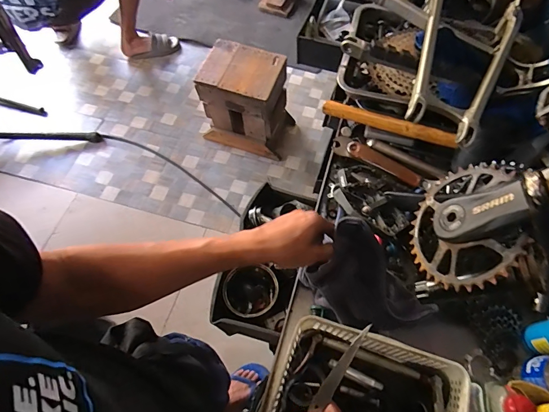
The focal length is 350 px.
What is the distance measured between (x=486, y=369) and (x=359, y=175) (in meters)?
0.380

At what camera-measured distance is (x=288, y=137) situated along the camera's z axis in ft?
5.922

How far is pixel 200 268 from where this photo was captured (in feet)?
1.478

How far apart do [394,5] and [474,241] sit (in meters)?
0.571

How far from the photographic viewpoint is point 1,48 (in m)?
1.457

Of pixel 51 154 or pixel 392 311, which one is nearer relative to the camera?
pixel 392 311

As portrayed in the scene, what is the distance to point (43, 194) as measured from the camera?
1.646 metres

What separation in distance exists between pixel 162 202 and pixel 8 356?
1.438 m

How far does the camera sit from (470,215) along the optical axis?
0.331 m

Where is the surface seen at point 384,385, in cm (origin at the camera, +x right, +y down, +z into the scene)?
(16.1, 26.2, 50.4)

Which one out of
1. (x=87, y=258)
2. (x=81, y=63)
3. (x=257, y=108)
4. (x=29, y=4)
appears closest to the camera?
(x=87, y=258)

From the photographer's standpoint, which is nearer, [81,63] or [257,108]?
[257,108]

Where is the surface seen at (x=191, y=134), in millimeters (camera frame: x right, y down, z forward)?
(-400, -349, 1778)

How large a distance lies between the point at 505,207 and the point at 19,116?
84.49 inches

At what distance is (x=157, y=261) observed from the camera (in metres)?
0.438

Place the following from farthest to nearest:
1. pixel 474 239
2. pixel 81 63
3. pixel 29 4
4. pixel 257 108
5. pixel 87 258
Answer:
pixel 81 63, pixel 29 4, pixel 257 108, pixel 87 258, pixel 474 239

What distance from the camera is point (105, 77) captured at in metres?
1.946

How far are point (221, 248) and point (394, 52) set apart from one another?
463 mm

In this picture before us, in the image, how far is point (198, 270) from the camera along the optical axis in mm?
454

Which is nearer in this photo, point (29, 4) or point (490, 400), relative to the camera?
point (490, 400)

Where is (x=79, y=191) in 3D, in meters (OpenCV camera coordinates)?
(-0.856, -0.066, 1.656)

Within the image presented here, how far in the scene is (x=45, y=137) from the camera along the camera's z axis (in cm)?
173.3

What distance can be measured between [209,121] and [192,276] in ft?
4.730
